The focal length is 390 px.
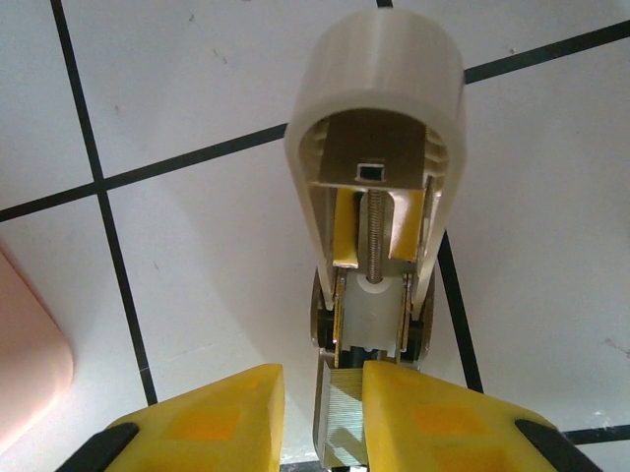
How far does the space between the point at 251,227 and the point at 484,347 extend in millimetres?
74

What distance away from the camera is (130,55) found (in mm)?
122

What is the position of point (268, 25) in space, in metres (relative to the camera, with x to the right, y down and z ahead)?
(-0.014, -0.063, 0.112)

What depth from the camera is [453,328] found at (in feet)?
0.351

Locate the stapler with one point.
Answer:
[379, 108]

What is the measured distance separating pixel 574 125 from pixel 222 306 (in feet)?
0.358

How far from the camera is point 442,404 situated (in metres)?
0.070

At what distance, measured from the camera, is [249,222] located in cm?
11.7

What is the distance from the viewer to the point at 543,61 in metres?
0.099

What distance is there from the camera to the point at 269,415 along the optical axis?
2.84 inches

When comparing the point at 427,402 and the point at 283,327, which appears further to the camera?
the point at 283,327

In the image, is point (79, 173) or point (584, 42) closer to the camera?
point (584, 42)

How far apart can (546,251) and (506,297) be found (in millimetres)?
16

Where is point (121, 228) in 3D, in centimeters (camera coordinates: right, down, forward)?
(-6.3, -0.4, 12.5)

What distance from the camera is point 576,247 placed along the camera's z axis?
10.0 centimetres

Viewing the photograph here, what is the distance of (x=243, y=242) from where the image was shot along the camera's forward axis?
0.386 ft

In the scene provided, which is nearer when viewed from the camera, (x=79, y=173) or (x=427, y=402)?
(x=427, y=402)
